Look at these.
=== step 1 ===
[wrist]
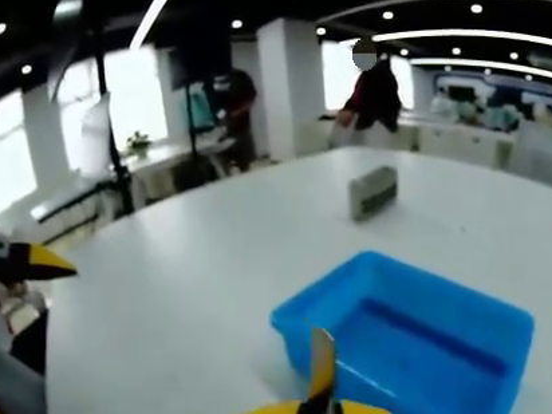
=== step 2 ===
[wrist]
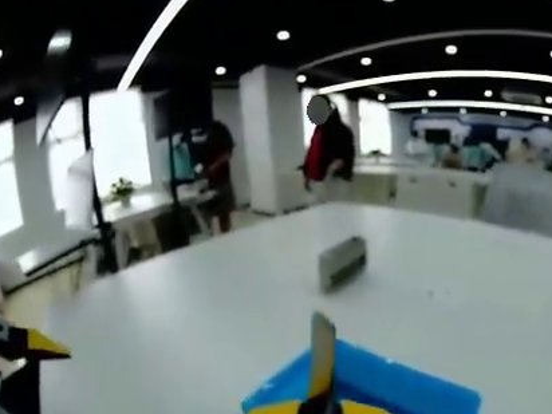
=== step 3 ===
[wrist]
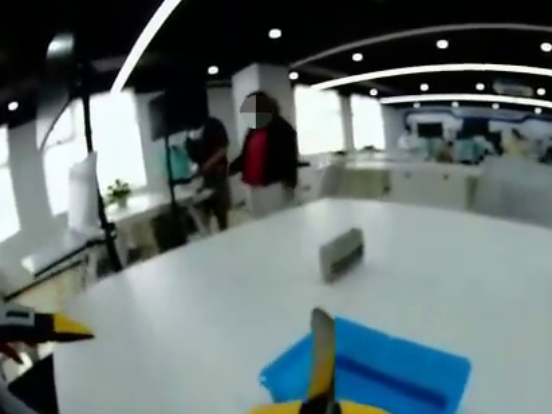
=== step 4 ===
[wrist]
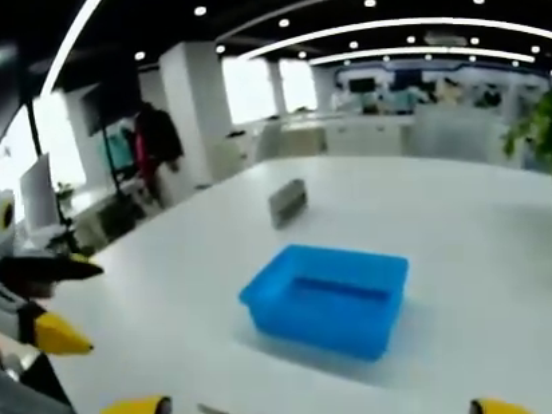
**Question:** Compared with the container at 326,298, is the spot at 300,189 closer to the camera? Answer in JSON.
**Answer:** {"result": false}

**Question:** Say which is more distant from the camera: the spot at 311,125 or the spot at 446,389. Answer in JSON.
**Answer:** {"result": "spot at 311,125"}

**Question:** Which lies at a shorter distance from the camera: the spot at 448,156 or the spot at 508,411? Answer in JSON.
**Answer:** {"result": "spot at 508,411"}

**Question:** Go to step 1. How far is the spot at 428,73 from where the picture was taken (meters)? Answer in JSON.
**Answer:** {"result_m": 4.810}

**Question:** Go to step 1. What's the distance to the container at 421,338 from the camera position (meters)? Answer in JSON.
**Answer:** {"result_m": 0.203}

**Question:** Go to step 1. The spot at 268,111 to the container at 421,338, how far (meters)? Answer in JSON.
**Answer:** {"result_m": 4.406}

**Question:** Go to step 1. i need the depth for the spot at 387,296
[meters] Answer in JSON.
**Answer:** {"result_m": 0.240}

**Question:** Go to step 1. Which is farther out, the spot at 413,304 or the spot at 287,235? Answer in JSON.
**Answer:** {"result": "spot at 287,235"}

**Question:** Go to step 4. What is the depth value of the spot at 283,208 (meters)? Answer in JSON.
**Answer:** {"result_m": 0.589}

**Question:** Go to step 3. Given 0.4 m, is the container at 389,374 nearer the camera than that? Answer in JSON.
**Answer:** {"result": true}

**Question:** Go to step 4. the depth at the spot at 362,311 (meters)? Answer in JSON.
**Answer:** {"result_m": 0.310}

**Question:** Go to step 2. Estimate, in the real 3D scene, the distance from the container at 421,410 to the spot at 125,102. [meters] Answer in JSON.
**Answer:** {"result_m": 4.918}

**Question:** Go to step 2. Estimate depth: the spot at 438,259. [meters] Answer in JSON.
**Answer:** {"result_m": 0.543}

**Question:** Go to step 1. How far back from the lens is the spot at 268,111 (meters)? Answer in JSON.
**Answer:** {"result_m": 4.295}

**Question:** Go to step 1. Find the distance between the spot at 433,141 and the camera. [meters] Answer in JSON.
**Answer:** {"result_m": 2.367}

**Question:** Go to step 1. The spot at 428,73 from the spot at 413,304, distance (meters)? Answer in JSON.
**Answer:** {"result_m": 6.175}

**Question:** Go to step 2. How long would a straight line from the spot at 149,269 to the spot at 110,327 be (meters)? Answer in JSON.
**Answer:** {"result_m": 0.276}

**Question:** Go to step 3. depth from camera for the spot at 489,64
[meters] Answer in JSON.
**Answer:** {"result_m": 3.029}

